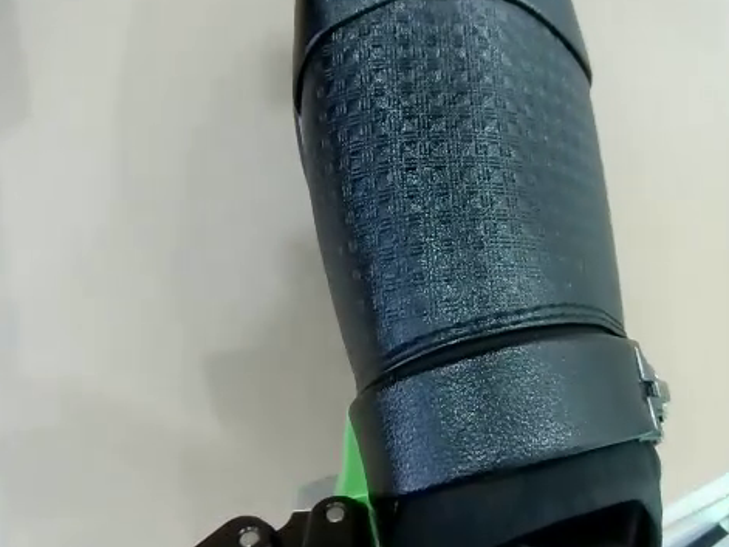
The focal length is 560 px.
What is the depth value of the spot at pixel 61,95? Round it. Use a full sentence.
Looking through the camera, the spot at pixel 61,95 is about 0.18 m away.
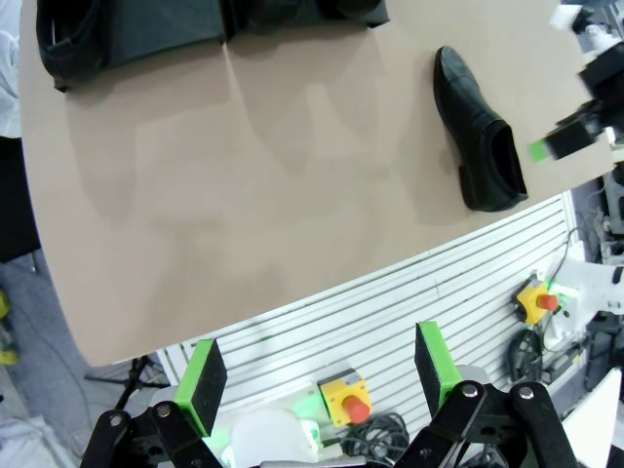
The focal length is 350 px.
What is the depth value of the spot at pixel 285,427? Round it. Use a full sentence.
Looking through the camera, the spot at pixel 285,427 is about 0.54 m away.
